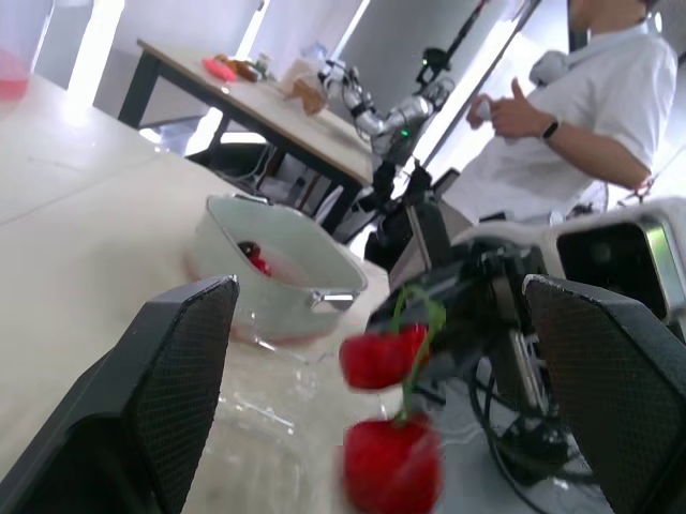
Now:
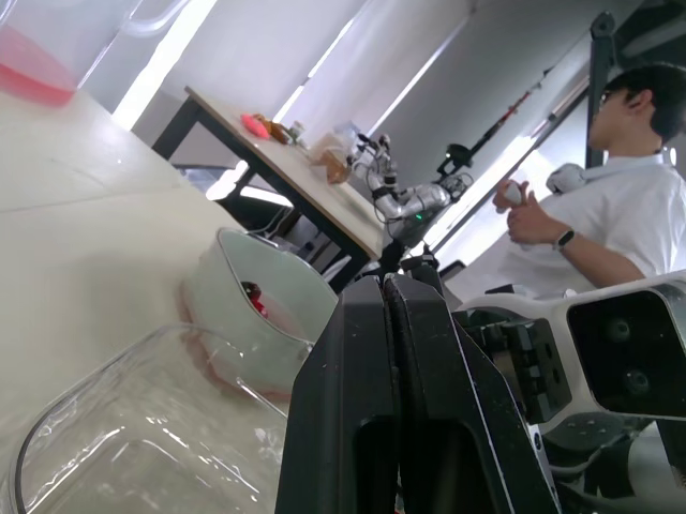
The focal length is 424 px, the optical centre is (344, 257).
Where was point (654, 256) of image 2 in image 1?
[642, 133]
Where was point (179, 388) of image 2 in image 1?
hidden
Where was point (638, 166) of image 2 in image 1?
[622, 40]
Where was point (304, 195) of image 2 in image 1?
[285, 133]
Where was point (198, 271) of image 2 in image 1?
[197, 243]
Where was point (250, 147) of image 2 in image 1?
[219, 94]
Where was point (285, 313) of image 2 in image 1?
[287, 262]
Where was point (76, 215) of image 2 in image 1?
[69, 211]
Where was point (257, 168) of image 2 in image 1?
[231, 114]
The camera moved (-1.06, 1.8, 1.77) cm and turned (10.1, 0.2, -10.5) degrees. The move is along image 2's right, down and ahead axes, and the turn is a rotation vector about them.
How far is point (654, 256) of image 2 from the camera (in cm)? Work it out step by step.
In image 1: (642, 133)
Lens distortion: small
Corrected for the turn = (642, 133) rotated by (-10.1, -0.2, 10.5) degrees = (643, 265)
Parallax in x = 643 − 654 = -11 px
Pixels from centre = 643 − 344 = 299 px
Depth = (focal length × move right − pixels from centre × move ahead) ÷ parallax = (424 × (-1.06) − 299 × 1.77) ÷ (-11) = (-449.44 − 529.23) ÷ (-11) = -978.67 ÷ (-11) = 89.0 cm
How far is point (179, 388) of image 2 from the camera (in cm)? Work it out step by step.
In image 1: hidden, so can't triangulate
Depth ≈ 29.7 cm
